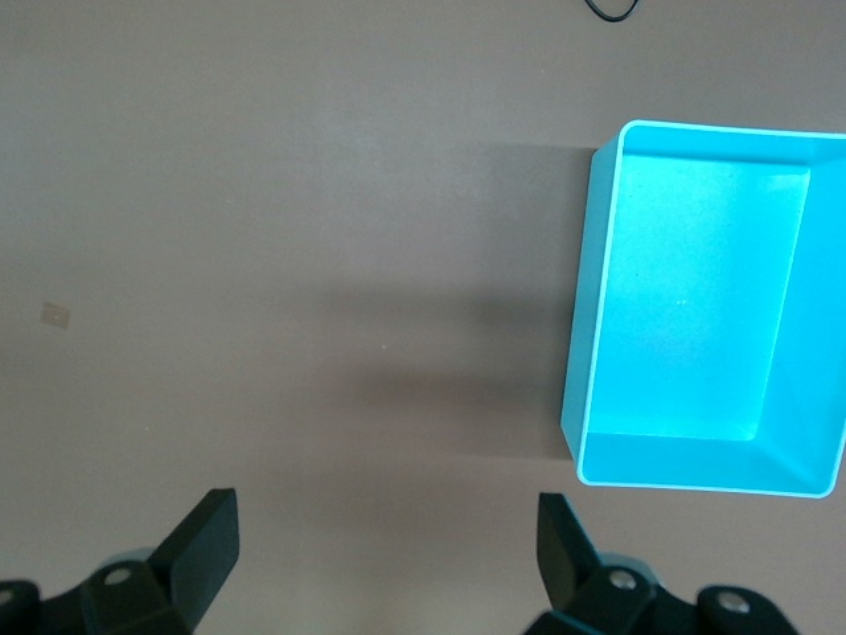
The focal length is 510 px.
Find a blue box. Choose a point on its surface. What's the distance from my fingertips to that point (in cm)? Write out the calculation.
Where the fingertips would meet: pixel (392, 505), depth ≈ 16.4 cm
Blue box: pixel (587, 331), depth ≈ 47.2 cm
Forward = object depth - fingertip depth = 47.2 - 16.4 = 30.8 cm
Right of the fingertips ≈ 16.0 cm
Down from the fingertips ≈ -4.9 cm
Straight-line distance = sqrt(forward^2 + right^2 + down^2) = sqrt(30.8^2 + 16.0^2 + (-4.9)^2) = 35.1 cm
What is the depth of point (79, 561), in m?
0.60
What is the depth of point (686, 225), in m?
0.53
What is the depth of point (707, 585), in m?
0.60
